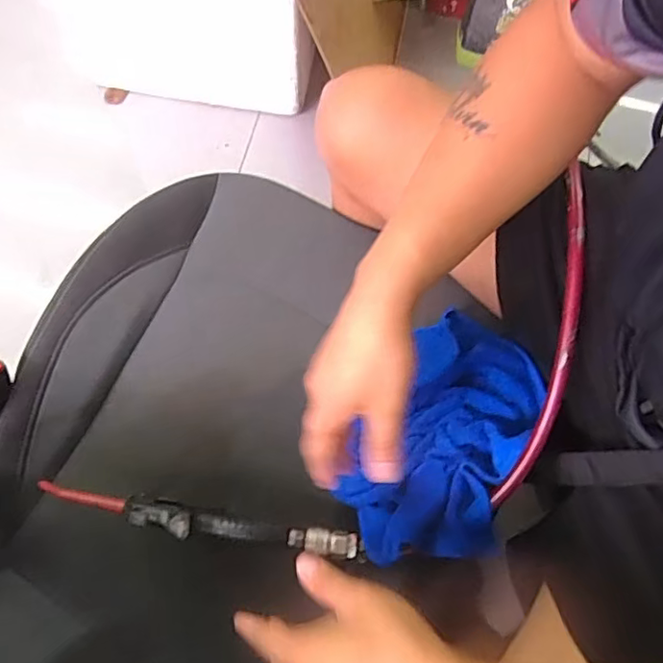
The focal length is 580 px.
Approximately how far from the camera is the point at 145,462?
57.6cm

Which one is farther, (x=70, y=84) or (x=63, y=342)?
(x=70, y=84)

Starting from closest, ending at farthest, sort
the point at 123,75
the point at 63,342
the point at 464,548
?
the point at 464,548
the point at 63,342
the point at 123,75

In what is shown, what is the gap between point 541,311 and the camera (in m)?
0.58

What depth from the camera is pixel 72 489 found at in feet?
1.81

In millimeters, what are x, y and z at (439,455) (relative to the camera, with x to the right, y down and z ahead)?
(98, 113, 526)

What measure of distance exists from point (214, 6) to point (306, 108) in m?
0.23

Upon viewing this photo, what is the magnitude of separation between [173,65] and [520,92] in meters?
0.83

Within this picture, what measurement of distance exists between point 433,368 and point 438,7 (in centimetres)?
91.8

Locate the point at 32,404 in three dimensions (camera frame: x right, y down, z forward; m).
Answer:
(-0.288, 0.070, 0.559)

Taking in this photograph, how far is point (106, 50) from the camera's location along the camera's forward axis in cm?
100.3

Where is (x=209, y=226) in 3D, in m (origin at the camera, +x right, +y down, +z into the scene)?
(-0.132, -0.114, 0.629)

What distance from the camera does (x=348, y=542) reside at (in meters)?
0.52

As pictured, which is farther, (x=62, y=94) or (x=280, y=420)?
(x=62, y=94)

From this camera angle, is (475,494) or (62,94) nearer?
(475,494)

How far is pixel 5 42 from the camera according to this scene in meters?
1.07

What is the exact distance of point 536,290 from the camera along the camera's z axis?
577 millimetres

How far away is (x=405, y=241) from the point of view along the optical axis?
1.278ft

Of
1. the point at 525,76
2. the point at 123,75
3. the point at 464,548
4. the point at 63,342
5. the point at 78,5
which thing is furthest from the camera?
the point at 123,75

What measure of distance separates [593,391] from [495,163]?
0.751 ft

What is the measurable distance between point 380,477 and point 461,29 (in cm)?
95.3

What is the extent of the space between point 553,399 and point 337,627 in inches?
9.46

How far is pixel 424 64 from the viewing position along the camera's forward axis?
1200mm
